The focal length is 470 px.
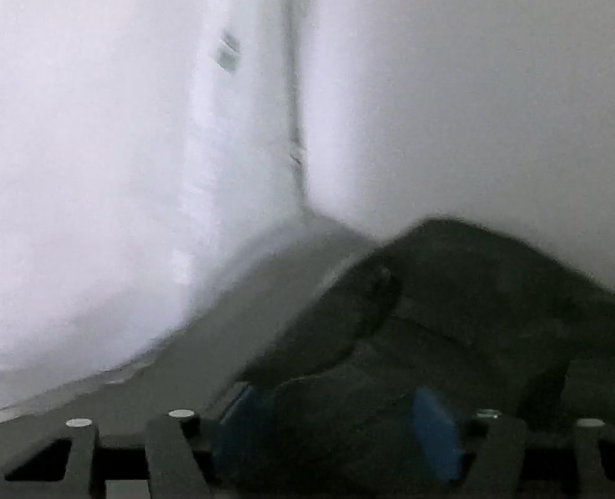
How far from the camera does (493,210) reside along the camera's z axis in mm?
372

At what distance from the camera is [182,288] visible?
1.128ft

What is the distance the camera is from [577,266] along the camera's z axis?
1.124 feet

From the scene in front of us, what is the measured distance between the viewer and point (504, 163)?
0.351 m

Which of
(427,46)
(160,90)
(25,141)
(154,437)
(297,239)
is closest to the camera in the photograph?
(154,437)

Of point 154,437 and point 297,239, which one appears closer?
point 154,437

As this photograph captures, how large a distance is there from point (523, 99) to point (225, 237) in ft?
0.836

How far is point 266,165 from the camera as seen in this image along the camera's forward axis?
374 millimetres

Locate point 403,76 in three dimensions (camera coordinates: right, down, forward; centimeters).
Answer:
(8.0, -14.7, 37.2)

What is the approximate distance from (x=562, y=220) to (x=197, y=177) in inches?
11.10

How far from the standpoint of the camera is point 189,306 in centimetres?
35.2

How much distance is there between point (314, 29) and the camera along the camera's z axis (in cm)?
37.8

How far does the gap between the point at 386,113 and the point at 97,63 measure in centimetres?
24.7

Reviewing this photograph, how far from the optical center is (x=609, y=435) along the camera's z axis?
7.7 centimetres

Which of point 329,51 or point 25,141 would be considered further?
point 329,51

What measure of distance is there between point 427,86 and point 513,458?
0.342m

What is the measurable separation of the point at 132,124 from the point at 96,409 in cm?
20.0

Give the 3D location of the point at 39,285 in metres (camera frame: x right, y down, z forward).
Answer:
(-0.174, 0.022, 0.269)

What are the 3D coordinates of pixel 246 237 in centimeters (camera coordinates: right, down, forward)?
(-5.0, -1.0, 38.4)

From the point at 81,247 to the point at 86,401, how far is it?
4.63 inches

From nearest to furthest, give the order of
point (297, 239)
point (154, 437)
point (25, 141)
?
point (154, 437) → point (25, 141) → point (297, 239)

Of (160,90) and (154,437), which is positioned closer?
(154,437)

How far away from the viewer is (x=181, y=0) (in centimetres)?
25.9
